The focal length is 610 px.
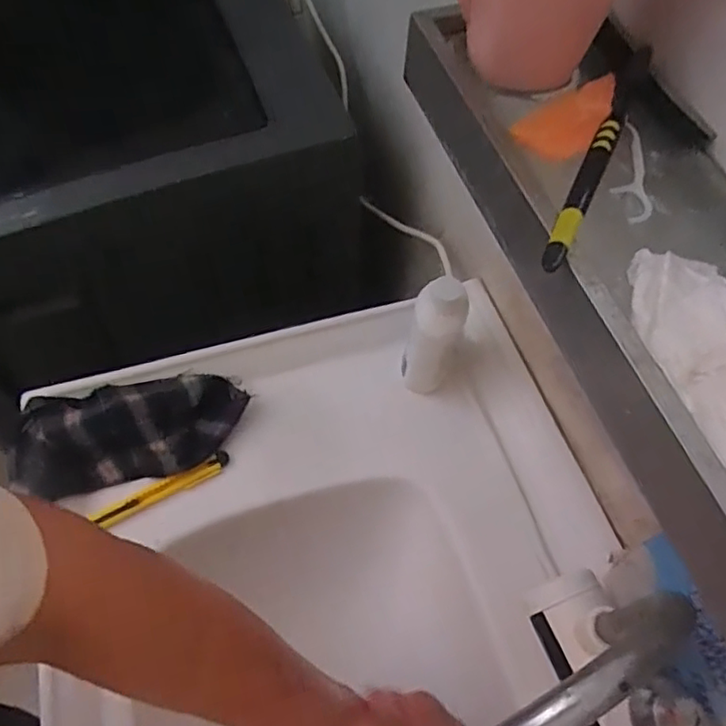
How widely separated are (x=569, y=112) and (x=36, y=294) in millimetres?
557

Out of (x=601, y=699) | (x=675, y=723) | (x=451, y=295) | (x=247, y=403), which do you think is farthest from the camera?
(x=247, y=403)

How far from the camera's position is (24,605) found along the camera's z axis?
25.2 centimetres

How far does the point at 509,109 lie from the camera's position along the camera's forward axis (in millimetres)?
332

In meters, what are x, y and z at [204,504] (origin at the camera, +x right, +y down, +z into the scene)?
(-0.142, 0.127, 0.545)

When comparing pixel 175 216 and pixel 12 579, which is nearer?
pixel 12 579

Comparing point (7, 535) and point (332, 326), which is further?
point (332, 326)

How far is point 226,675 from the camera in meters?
0.32

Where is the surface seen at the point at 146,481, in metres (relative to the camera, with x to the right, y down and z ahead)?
(-0.194, 0.106, 0.542)

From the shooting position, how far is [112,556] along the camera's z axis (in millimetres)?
297

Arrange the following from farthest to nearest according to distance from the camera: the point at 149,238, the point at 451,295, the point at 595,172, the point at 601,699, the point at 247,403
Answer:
the point at 149,238, the point at 247,403, the point at 451,295, the point at 595,172, the point at 601,699

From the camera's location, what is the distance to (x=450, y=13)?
1.242 feet

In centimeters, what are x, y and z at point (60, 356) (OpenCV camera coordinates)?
(-33.8, -0.7, 67.8)

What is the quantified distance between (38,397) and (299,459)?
0.25 m

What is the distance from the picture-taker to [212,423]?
0.56m

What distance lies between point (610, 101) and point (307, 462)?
40.1 centimetres

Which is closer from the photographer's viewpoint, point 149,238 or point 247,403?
point 247,403

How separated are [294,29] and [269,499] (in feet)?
1.55

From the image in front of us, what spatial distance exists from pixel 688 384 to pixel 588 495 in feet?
1.16

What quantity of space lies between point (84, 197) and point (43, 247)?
0.238 feet

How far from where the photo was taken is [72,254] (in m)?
0.63

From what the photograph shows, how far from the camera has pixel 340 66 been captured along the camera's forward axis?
0.74m

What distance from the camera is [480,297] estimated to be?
659 millimetres
